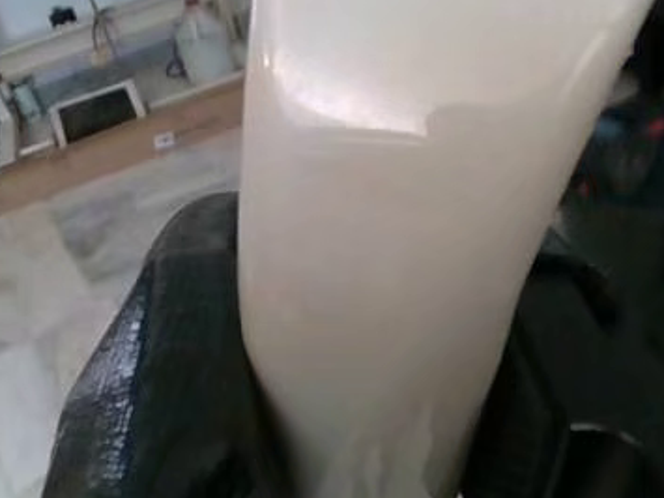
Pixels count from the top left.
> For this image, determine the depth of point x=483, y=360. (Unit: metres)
~0.067 metres
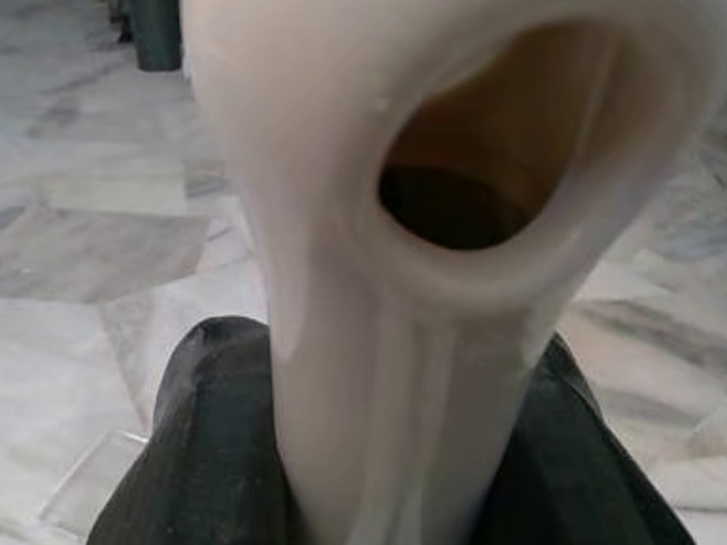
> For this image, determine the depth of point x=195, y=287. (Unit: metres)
~1.336 metres
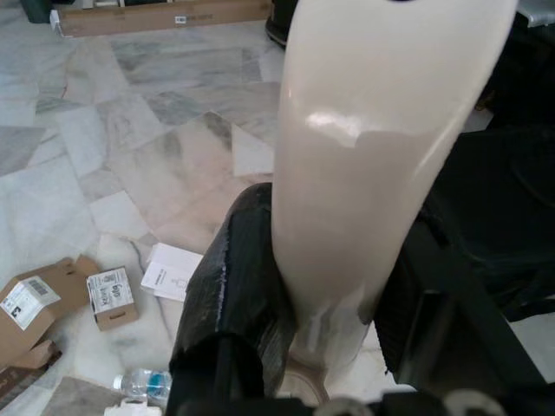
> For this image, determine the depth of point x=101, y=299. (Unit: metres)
~0.747 metres
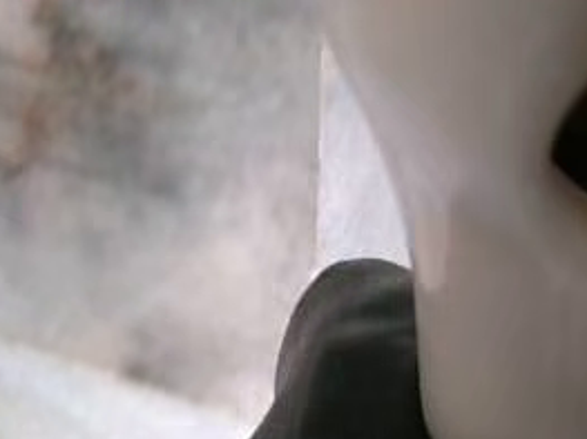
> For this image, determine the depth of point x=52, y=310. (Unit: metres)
~0.746 metres
